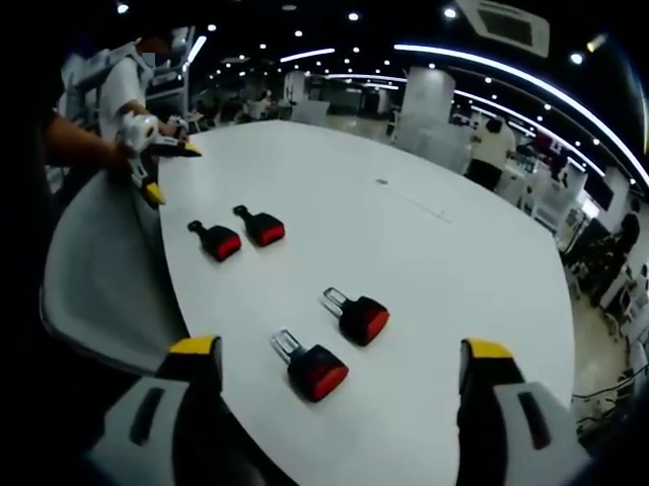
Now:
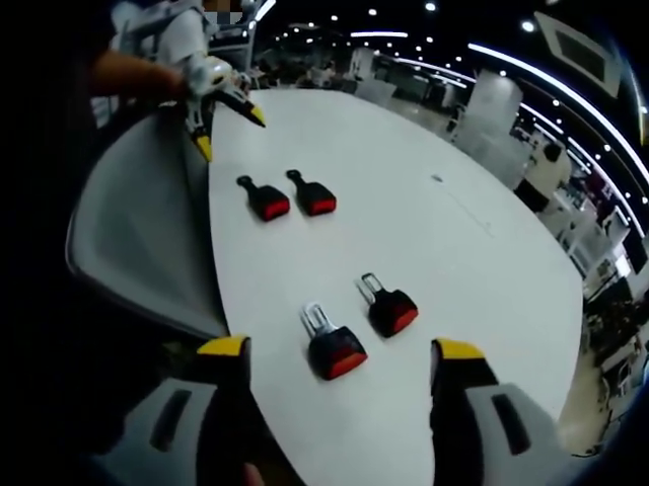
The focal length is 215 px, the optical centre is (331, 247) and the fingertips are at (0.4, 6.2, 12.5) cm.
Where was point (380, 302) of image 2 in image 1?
[348, 313]
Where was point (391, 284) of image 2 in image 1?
[355, 293]
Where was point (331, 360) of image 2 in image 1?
[312, 381]
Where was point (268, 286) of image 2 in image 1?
[234, 322]
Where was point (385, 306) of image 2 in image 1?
[354, 315]
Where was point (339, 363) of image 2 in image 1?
[321, 382]
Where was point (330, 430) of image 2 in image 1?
[333, 449]
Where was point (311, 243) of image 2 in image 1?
[267, 272]
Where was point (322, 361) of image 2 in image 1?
[305, 384]
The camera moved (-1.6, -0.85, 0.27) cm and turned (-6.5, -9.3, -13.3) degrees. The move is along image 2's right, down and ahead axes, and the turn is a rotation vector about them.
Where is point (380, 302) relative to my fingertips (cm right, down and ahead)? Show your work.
Match in image 1: (348, 313)
Lens distortion: too large to triangulate
Depth ≈ 24.5 cm
Right of the camera ≈ 5.8 cm
Down from the camera ≈ 6.5 cm
From the fingertips = (right, down, depth) - fingertips = (5.8, 6.5, 24.5) - (0.4, 6.2, 12.5) = (5.4, 0.3, 12.0) cm
Between the fingers? no
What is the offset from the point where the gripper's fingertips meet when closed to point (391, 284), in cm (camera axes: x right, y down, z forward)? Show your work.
Match in image 1: (355, 293)
Lens distortion: small
Corrected for the turn = (355, 293) rotated by (6.5, 9.3, 13.3) degrees = (382, 277)
Disparity in x = 382 - 391 = -9 px, too small to triangulate
Depth ≈ 29.4 cm
Right of the camera ≈ 8.5 cm
Down from the camera ≈ 5.2 cm
From the fingertips = (right, down, depth) - fingertips = (8.5, 5.2, 29.4) - (0.4, 6.2, 12.5) = (8.1, -1.0, 16.9) cm
Between the fingers? no
